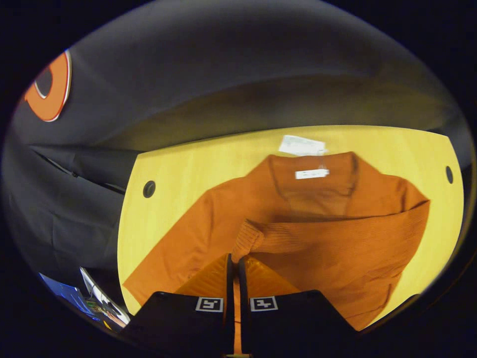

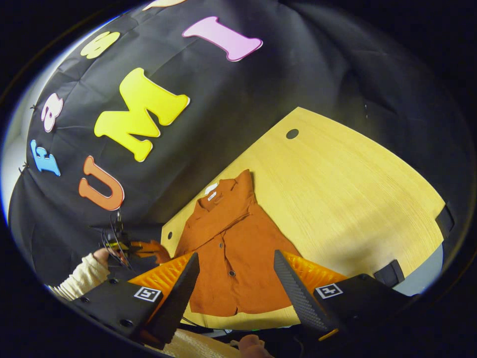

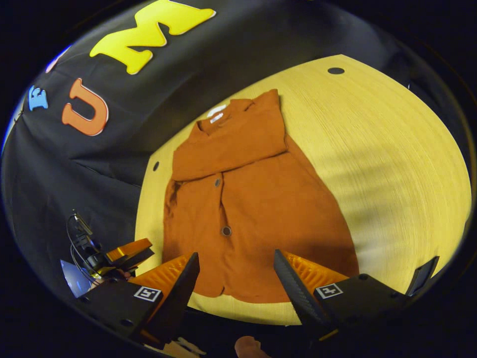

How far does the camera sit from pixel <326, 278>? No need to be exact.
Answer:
78 mm.
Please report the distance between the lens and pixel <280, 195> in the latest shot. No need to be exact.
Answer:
277 mm.
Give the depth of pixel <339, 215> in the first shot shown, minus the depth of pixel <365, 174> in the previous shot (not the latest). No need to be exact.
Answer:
-81 mm.
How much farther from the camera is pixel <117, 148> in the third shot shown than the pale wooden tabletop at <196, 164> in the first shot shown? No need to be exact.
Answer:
240 mm.
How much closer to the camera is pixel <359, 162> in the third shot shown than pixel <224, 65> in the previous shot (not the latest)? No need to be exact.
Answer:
222 mm.
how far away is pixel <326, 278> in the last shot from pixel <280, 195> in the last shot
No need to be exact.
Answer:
205 mm.
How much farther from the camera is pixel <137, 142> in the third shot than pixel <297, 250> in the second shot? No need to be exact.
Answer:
297 mm.
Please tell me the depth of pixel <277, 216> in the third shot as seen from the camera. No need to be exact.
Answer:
265 mm.
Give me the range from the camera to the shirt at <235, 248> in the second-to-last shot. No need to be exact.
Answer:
463 mm.
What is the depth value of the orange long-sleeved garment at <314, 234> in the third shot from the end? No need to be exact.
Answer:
212 mm.
